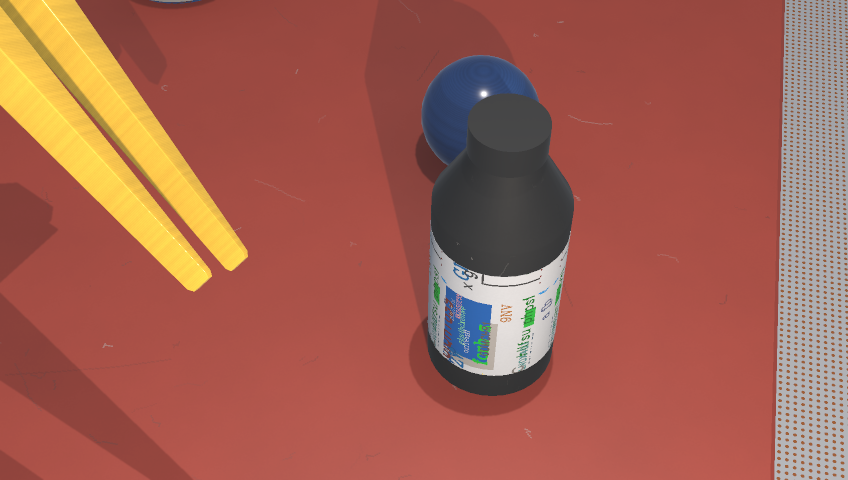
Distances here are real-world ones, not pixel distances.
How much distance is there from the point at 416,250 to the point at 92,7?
248mm

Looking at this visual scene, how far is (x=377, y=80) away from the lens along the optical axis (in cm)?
66.1

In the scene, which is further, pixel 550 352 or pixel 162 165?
pixel 550 352

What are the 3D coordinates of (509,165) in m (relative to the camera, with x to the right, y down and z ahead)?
(0.030, -0.026, 0.446)

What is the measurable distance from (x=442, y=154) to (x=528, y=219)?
14.1 centimetres

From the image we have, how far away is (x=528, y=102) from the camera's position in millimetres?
457

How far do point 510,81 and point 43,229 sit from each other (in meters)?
0.23

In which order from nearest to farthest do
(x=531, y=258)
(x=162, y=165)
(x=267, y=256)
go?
(x=162, y=165), (x=531, y=258), (x=267, y=256)

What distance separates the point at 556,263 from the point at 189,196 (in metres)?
0.14

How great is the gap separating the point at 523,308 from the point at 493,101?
0.08 m

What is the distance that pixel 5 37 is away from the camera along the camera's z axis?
0.39 m

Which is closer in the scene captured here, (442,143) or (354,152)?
(442,143)

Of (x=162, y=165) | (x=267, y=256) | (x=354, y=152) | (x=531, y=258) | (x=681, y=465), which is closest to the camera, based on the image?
(x=162, y=165)

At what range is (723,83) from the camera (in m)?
0.66

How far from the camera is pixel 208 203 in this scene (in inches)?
16.51

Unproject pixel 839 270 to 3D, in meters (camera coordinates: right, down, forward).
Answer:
(0.555, 0.041, 1.697)

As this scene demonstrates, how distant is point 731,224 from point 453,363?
0.16 metres

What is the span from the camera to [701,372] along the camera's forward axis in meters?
0.54

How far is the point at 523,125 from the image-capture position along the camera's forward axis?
0.45 m

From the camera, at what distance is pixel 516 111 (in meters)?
0.45

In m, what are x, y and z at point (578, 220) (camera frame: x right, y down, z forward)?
(0.073, -0.009, 0.599)

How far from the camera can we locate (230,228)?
42.0 centimetres
